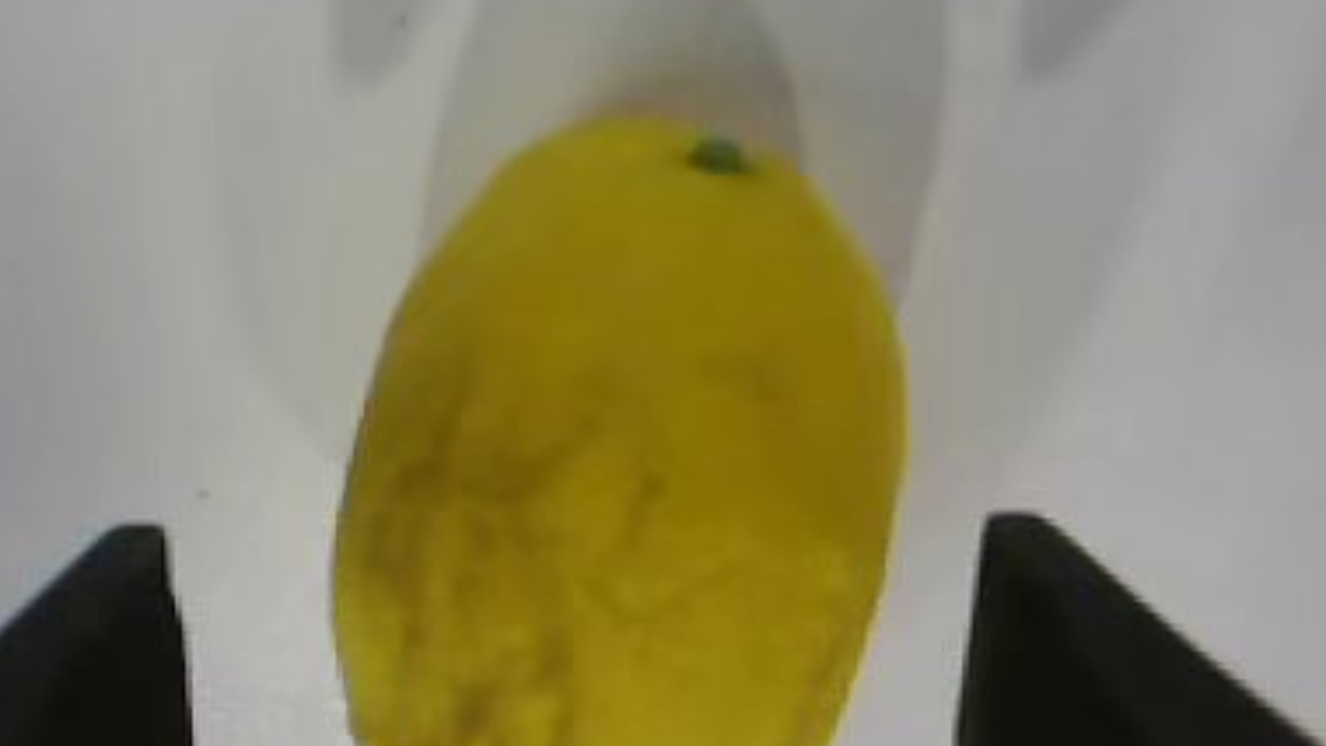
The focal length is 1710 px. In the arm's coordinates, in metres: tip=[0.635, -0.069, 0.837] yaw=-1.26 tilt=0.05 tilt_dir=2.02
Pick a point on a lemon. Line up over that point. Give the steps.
Lemon: at (631, 523)
Going straight down, the gripper lands at: (568, 576)
Offset right in the picture ≈ 0.004 m
Offset up in the picture ≈ 0.004 m
Picture right, in the arm's axes = (cos(yaw), sin(yaw)) = (cos(-1.26), sin(-1.26)) = (0.306, -0.952)
Picture up, in the arm's axes = (-sin(yaw), cos(yaw)) = (0.952, 0.306)
Move = offset right * picture right + offset up * picture up = 0.004 * (0.306, -0.952) + 0.004 * (0.952, 0.306) = (0.005, -0.003) m
Target = tip + move = (0.635, -0.069) + (0.005, -0.003) = (0.640, -0.072) m
Distance to move = sqrt(0.005^2 + (-0.003)^2) = 0.006 m
Already lined up (within 0.02 m)? 0.006 < 0.02, so yes
